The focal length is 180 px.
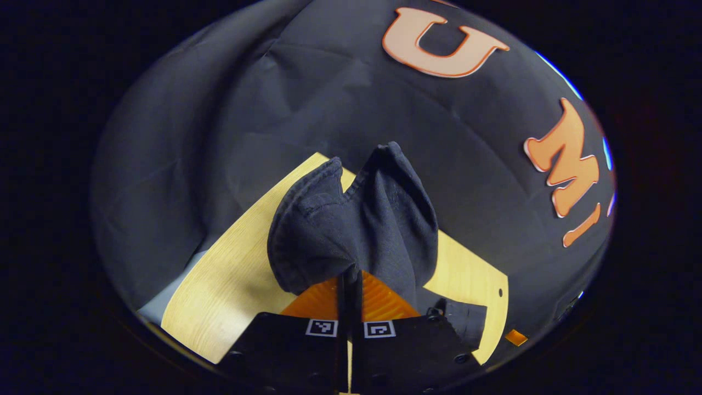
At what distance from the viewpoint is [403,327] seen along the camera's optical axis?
61 millimetres

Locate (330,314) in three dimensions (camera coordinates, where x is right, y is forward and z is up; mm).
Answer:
(-11, 79, -73)

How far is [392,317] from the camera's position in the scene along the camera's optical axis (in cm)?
7.6

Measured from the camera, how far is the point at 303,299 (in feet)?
0.311

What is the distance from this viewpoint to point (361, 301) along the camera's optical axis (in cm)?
9.5

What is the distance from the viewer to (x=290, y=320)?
0.065 meters

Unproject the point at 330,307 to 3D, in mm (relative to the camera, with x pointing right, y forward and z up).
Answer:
(-12, 87, -73)

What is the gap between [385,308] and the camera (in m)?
0.087

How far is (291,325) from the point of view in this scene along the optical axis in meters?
0.060

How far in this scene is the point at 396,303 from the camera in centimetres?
9.2

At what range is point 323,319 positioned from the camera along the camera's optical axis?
0.243ft
